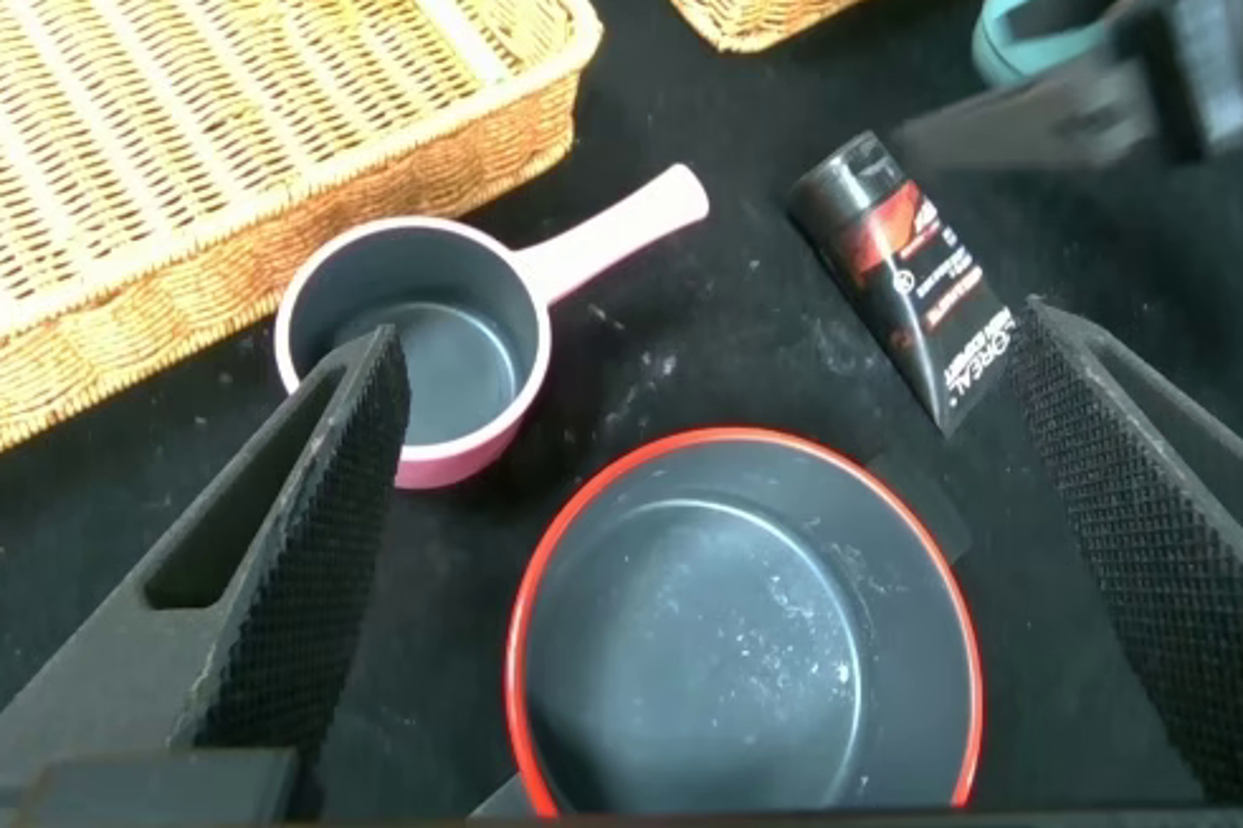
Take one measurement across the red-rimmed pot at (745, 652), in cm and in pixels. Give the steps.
Real span ≈ 14.4 cm
Edges: (511, 623), (967, 617)
Apparent span = √((967 − 511)² + (623 − 617)²) = 456 px
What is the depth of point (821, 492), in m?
0.289
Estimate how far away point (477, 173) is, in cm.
33.2
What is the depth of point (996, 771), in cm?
30.5
